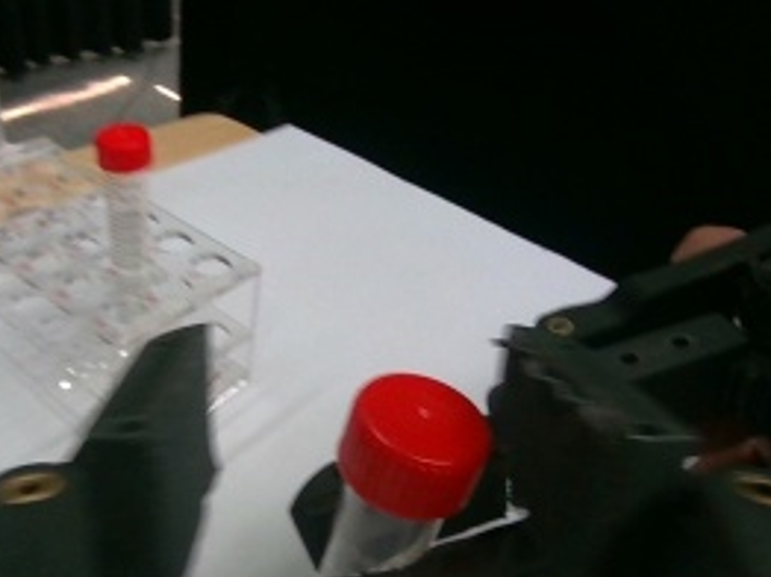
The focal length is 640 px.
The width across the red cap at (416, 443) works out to 2.0 cm.
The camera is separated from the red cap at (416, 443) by 8.8 cm.
